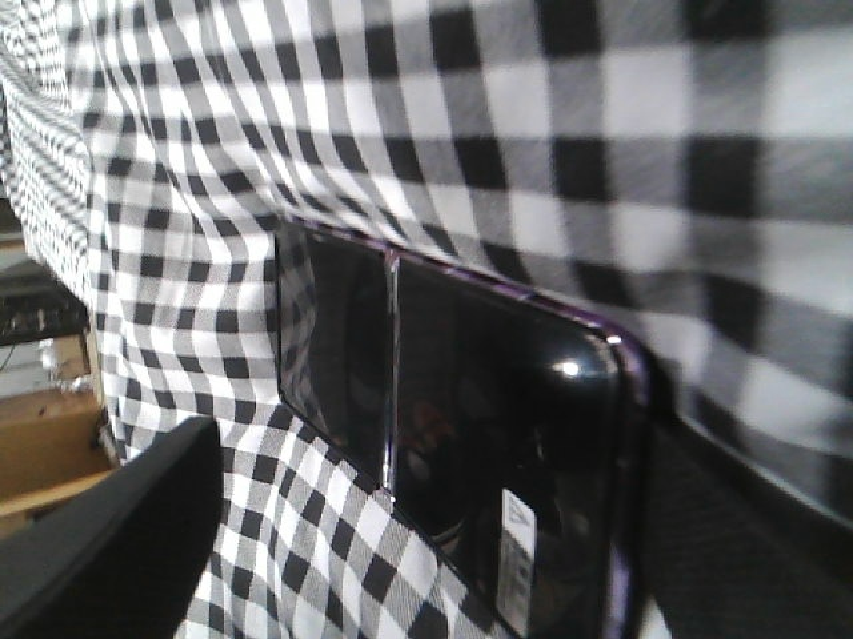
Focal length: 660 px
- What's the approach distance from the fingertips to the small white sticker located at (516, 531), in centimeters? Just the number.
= 1.0
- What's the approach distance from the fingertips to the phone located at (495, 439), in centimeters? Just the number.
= 1.9
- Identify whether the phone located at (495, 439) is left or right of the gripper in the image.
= right
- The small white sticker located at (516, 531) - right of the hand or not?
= yes
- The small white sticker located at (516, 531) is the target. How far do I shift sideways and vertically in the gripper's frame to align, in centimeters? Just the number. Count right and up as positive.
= [1.8, -2.4]
